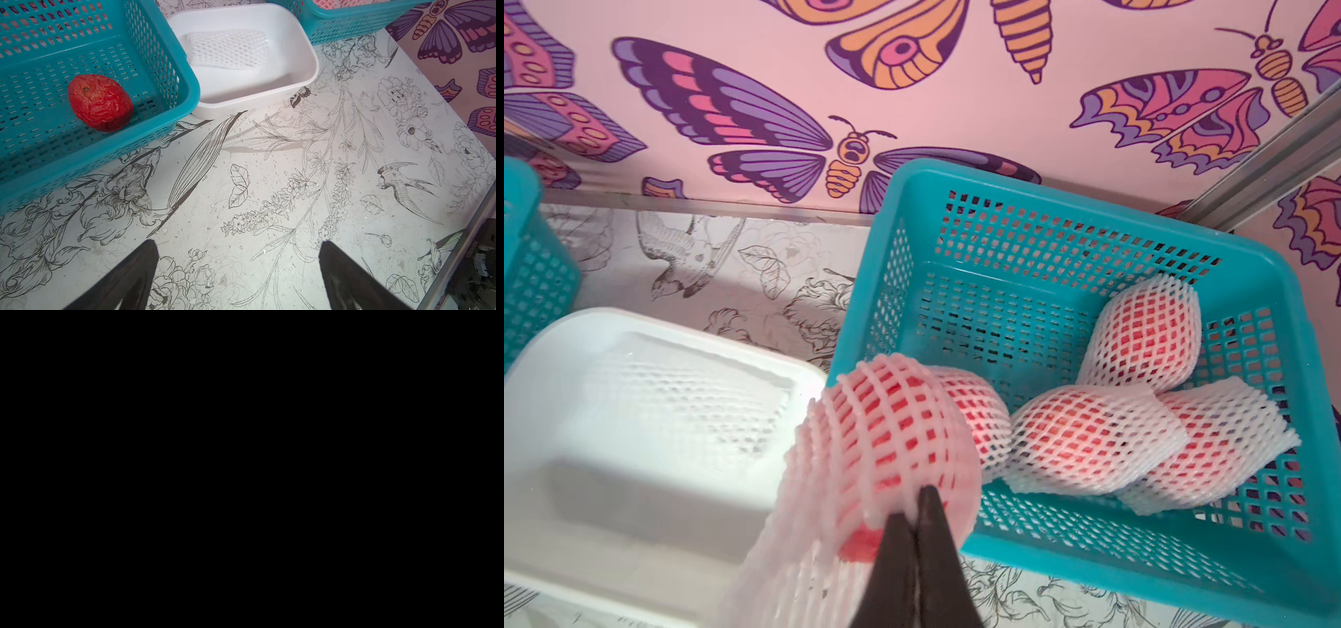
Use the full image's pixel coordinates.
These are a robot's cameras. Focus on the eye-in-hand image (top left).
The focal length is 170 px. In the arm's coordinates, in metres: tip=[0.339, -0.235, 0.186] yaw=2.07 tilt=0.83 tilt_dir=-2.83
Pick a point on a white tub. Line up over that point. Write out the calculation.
White tub: at (309, 80)
Going straight down, the gripper lands at: (216, 230)
Offset right in the picture ≈ 0.136 m
Offset up in the picture ≈ 0.213 m
Picture right, in the arm's axes = (cos(yaw), sin(yaw)) = (cos(2.07), sin(2.07)) = (-0.479, 0.878)
Picture up, in the arm's axes = (-sin(yaw), cos(yaw)) = (-0.878, -0.479)
Move = offset right × picture right + offset up × picture up = 0.136 × (-0.479, 0.878) + 0.213 × (-0.878, -0.479) = (-0.252, 0.017) m
New position = tip + move = (0.339, -0.235) + (-0.252, 0.017) = (0.087, -0.218) m
Distance to move = √((-0.252)² + 0.017²) = 0.253 m
Lined up to begin with (within 0.02 m)? 0.253 ≥ 0.02, so no
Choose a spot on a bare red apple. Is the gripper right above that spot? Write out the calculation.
Bare red apple: at (101, 103)
Going straight down, the gripper lands at: (216, 230)
Offset right in the picture ≈ -0.150 m
Offset up in the picture ≈ 0.139 m
Picture right, in the arm's axes = (cos(yaw), sin(yaw)) = (cos(2.07), sin(2.07)) = (-0.479, 0.878)
Picture up, in the arm's axes = (-sin(yaw), cos(yaw)) = (-0.878, -0.479)
Move = offset right × picture right + offset up × picture up = -0.150 × (-0.479, 0.878) + 0.139 × (-0.878, -0.479) = (-0.050, -0.198) m
New position = tip + move = (0.339, -0.235) + (-0.050, -0.198) = (0.289, -0.433) m
Distance to move = √((-0.050)² + (-0.198)²) = 0.204 m
Lined up (within 0.02 m)? 0.204 ≥ 0.02, so no
